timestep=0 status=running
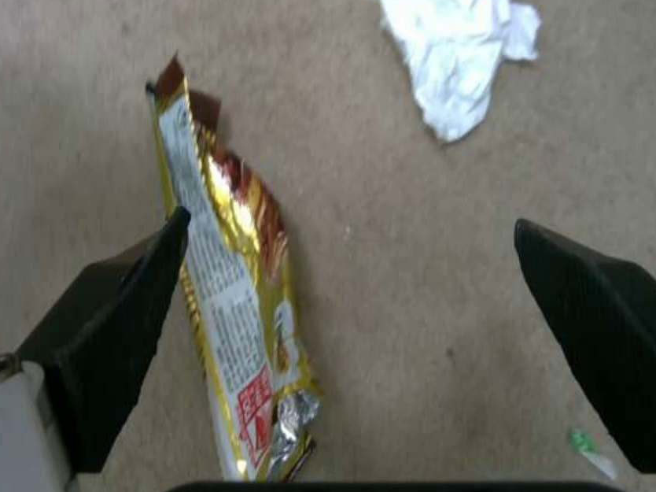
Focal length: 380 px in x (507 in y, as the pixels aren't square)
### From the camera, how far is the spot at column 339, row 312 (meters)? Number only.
0.202

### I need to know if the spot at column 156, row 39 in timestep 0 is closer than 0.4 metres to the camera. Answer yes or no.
Yes

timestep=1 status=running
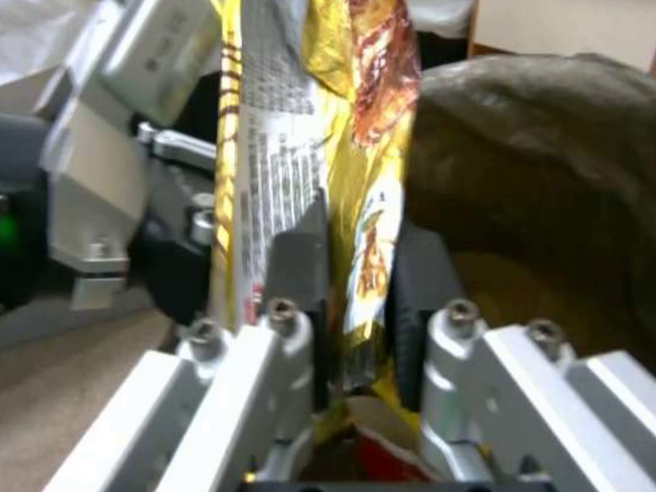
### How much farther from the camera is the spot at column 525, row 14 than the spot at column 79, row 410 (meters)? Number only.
0.221

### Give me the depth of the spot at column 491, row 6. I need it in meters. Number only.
0.863

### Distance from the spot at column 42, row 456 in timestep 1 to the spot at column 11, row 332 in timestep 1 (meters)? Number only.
0.202

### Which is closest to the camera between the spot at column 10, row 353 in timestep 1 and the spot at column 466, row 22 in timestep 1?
spot at column 10, row 353 in timestep 1

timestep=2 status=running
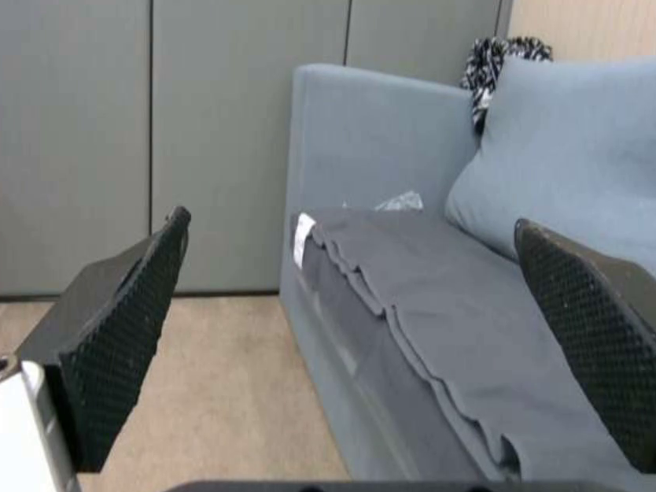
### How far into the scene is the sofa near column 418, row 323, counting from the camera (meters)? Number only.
0.489

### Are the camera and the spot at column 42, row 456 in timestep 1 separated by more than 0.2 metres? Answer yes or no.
Yes

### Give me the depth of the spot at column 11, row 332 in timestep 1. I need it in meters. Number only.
0.644

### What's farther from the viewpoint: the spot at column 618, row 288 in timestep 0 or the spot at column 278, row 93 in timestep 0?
spot at column 278, row 93 in timestep 0

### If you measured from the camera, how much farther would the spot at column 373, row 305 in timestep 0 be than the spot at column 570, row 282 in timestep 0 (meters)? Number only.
0.104

